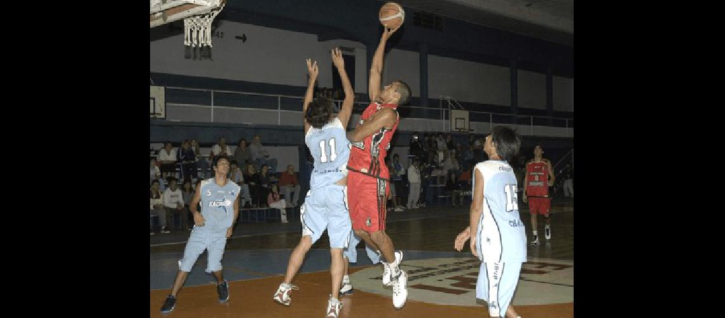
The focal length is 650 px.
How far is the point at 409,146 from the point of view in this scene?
20953mm

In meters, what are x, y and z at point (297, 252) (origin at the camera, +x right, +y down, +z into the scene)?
(-0.56, 0.82, 5.66)

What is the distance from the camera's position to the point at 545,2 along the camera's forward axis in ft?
78.1

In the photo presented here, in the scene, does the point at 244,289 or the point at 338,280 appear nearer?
the point at 338,280

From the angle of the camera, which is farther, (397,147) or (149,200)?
(397,147)

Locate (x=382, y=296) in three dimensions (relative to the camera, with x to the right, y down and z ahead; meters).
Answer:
(0.20, 1.34, 6.31)

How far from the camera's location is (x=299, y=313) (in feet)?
18.2

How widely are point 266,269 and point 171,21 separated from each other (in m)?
3.29

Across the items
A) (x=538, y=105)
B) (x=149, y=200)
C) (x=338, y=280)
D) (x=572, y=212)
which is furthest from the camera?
(x=538, y=105)

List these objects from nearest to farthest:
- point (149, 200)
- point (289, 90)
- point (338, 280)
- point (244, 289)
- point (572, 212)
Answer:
point (149, 200)
point (338, 280)
point (244, 289)
point (572, 212)
point (289, 90)

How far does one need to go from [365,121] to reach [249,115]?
1430cm

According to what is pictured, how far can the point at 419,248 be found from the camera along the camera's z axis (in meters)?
10.4

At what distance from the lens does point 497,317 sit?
4.34 meters

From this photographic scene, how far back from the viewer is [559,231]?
508 inches

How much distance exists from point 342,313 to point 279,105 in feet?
42.3

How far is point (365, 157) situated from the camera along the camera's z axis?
561 centimetres

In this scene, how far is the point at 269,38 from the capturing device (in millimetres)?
21734

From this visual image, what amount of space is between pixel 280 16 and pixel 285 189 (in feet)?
16.3

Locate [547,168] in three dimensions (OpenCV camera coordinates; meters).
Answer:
(3.09, 0.15, 10.84)

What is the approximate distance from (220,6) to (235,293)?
132 inches

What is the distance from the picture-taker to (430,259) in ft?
29.5

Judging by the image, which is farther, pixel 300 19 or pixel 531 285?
pixel 300 19

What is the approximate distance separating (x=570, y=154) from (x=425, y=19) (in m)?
10.2
